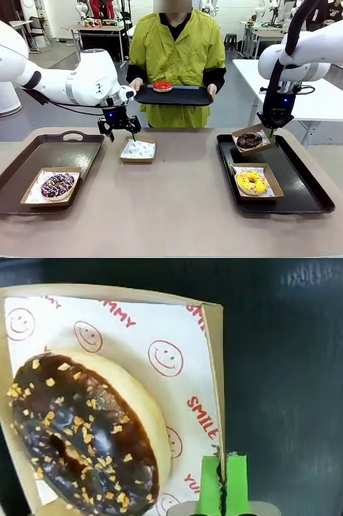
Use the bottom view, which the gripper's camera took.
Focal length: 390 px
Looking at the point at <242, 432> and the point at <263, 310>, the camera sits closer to the point at <263, 310>.
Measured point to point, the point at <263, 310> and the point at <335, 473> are thirteen centimetres apart.
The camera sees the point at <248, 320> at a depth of twenty-one centimetres.
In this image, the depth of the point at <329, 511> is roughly twenty-seven centimetres.
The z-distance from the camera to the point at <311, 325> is twenty centimetres.
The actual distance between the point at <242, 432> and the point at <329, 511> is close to ten centimetres.
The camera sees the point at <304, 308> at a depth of twenty centimetres.
